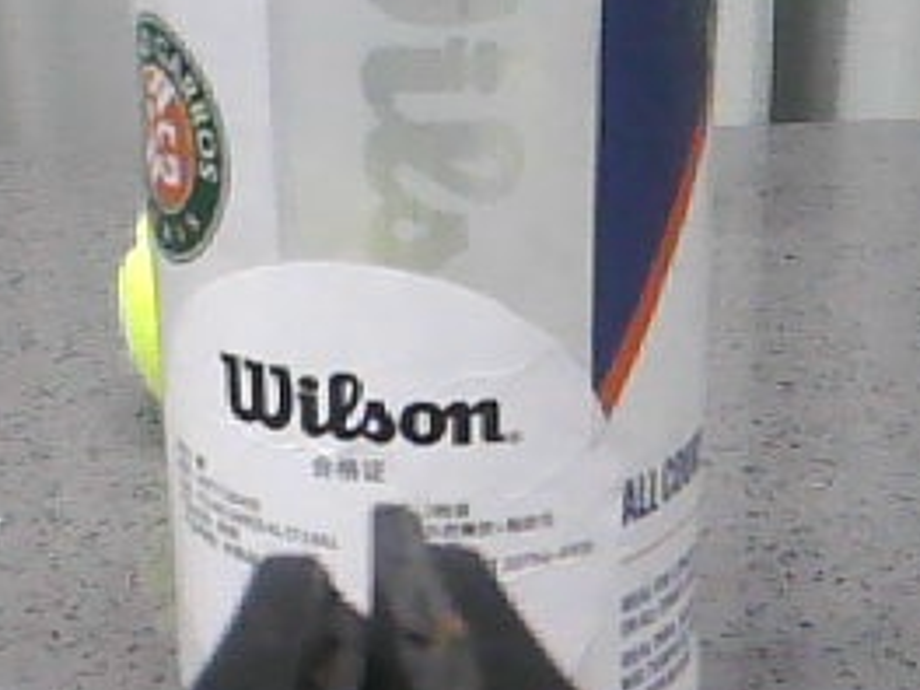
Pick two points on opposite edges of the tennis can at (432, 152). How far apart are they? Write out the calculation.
Physical span ≈ 6.8 cm
Edge pixels: (145, 152), (704, 152)
Span in pixels = 704 − 145 = 559 px
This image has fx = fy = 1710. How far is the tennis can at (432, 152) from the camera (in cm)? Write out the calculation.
Depth = focal length × physical span / span in pixels = 1710 × 6.8 / 559 = 20.8 cm
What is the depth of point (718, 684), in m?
0.299
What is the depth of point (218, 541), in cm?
21.8
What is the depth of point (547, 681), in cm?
9.4
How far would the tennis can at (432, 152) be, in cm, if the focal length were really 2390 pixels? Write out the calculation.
Depth = focal length × physical span / span in pixels = 2390 × 6.8 / 559 = 29.1 cm
